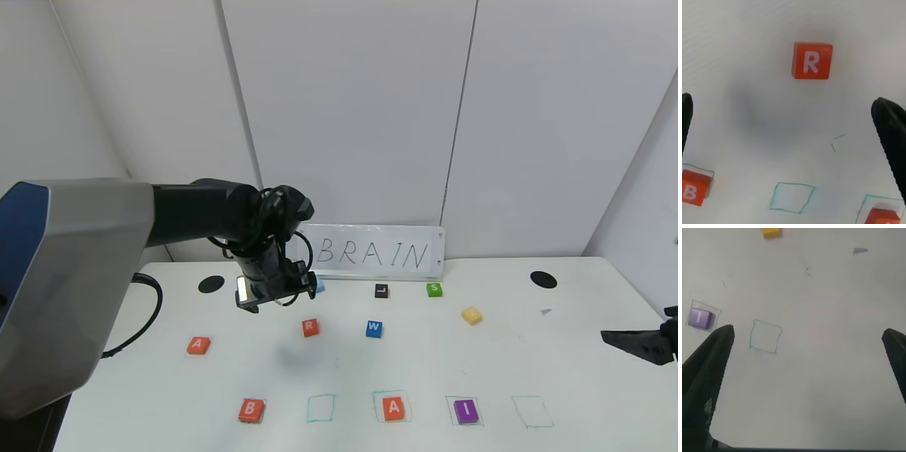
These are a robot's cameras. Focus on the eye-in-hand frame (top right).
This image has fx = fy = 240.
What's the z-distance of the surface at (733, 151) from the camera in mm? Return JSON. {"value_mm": 238}
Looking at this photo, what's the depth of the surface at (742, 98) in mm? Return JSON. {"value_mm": 219}
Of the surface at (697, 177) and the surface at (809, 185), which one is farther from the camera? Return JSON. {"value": "surface at (809, 185)"}
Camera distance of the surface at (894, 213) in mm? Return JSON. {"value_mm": 305}
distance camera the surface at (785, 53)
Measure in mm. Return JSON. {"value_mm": 212}
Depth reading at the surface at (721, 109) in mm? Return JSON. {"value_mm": 220}
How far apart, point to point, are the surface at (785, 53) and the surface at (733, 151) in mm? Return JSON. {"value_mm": 109}
